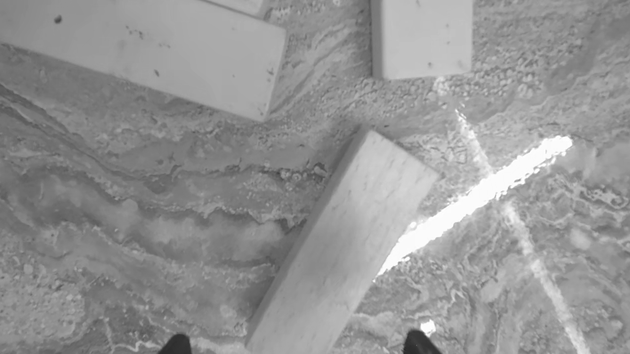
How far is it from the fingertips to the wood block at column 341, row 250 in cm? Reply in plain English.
Approximately 4 centimetres.

